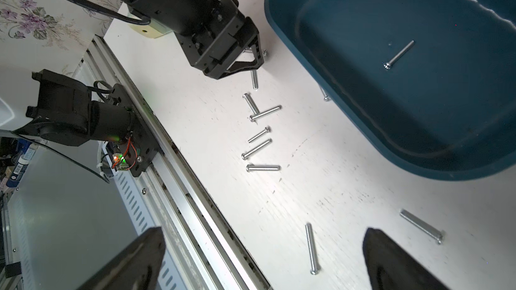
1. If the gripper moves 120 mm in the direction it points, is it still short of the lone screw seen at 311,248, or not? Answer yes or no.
no
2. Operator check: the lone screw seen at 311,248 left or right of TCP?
right
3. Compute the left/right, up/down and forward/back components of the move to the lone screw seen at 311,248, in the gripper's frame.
right by 54 mm, down by 123 mm, forward by 79 mm
